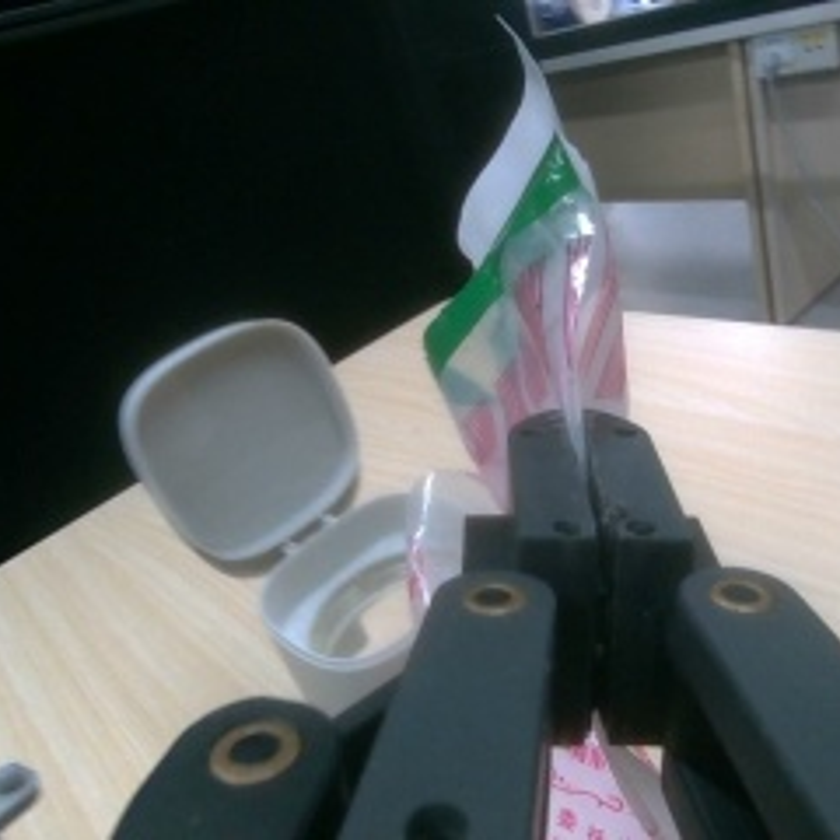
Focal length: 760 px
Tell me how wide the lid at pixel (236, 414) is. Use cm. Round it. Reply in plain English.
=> A grasp on the lid at pixel (236, 414) requires a jaw opening of about 7 centimetres.
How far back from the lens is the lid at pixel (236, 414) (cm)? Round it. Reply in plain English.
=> From where the picture was taken, the lid at pixel (236, 414) is about 26 centimetres away.
